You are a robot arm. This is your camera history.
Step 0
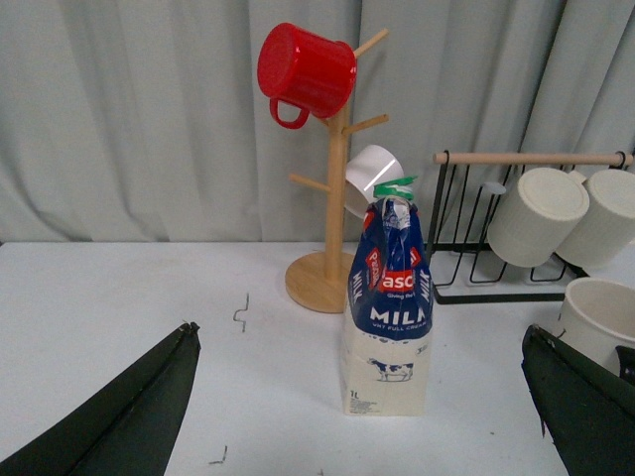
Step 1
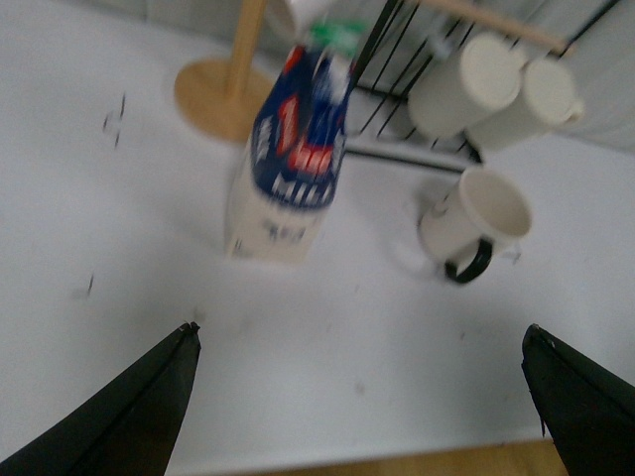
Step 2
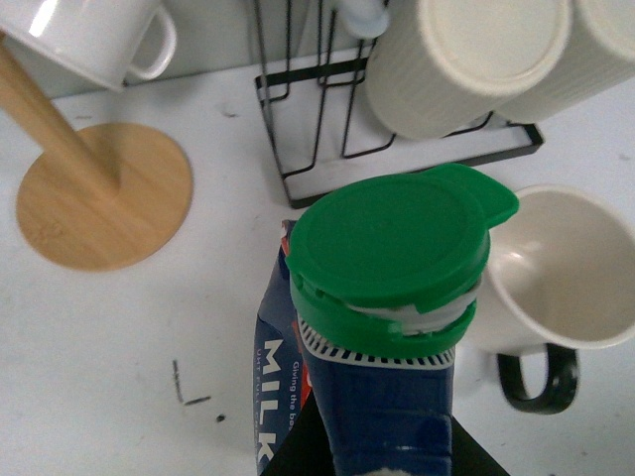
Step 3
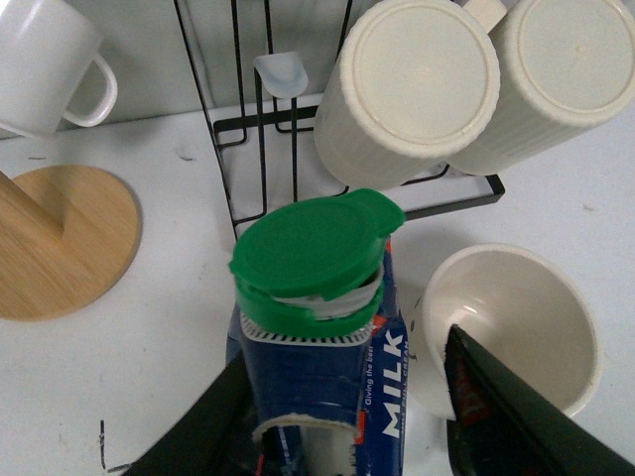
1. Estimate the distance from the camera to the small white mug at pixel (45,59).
0.189 m.
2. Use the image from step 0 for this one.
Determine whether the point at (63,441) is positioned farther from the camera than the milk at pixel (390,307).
No
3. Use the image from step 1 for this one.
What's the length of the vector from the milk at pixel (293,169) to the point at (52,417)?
My estimate is 0.233 m.
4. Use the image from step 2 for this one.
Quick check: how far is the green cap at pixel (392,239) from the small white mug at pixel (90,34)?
Around 0.202 m.
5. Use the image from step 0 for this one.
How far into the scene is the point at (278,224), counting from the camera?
About 0.598 m from the camera.
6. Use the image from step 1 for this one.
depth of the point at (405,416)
The point at (405,416) sits about 0.356 m away.
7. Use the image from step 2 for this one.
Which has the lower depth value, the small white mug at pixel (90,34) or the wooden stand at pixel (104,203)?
Looks like the small white mug.
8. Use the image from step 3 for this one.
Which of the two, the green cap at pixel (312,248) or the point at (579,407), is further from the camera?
Farther: the point at (579,407)
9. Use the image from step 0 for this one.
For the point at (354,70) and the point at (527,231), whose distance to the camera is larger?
the point at (527,231)
